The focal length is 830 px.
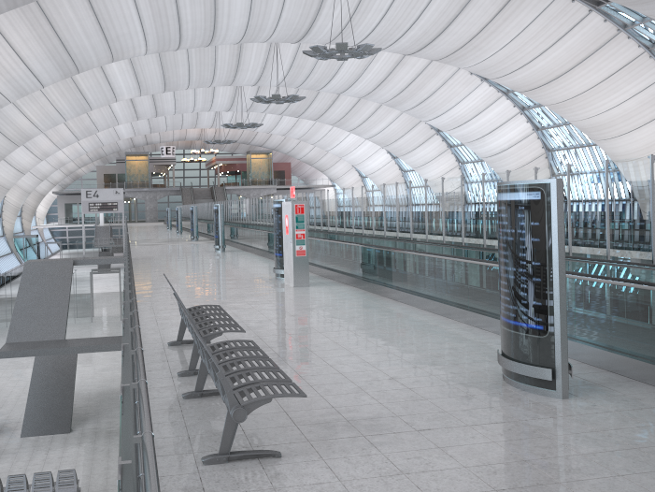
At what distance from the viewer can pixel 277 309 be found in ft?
45.7

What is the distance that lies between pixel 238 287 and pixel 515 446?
12478 mm

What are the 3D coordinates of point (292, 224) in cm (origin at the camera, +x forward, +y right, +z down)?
(1753, -73, -47)

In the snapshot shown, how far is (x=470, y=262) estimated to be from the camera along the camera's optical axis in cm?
1159

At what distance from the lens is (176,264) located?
85.6ft

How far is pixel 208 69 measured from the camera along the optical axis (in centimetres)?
6312

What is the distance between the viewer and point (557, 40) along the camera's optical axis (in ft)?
158

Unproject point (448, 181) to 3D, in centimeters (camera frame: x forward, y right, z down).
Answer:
(1626, 239, -126)

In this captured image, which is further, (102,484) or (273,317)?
(102,484)

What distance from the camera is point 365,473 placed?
17.5 ft

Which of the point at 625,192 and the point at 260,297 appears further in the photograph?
the point at 260,297

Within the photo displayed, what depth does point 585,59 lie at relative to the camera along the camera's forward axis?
48985 mm

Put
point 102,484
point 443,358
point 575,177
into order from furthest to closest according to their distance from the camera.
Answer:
1. point 102,484
2. point 575,177
3. point 443,358

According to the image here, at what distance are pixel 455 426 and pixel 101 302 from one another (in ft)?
190

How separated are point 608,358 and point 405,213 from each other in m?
10.8

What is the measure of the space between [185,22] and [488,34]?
17.6m

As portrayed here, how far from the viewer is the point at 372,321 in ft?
39.9

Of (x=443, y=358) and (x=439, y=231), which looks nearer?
(x=443, y=358)

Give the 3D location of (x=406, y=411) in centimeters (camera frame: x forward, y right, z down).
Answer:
(688, 65, 136)

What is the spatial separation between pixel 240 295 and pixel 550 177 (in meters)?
6.71

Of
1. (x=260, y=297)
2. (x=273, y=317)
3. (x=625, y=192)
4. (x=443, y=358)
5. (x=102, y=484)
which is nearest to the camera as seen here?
(x=443, y=358)

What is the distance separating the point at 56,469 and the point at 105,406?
6851 mm

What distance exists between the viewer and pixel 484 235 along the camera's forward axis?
1471cm
